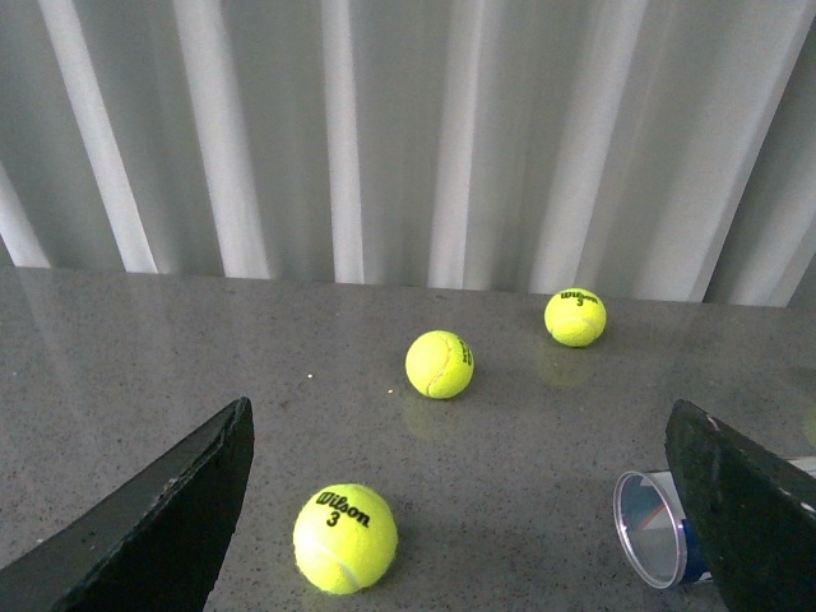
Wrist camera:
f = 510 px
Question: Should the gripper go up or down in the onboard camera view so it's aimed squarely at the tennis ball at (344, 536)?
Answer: down

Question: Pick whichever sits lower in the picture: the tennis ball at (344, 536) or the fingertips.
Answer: the tennis ball at (344, 536)

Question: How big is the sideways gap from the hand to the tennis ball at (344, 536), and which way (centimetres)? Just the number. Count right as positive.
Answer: -4.7

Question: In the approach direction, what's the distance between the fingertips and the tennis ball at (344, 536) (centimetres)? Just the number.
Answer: 12.2

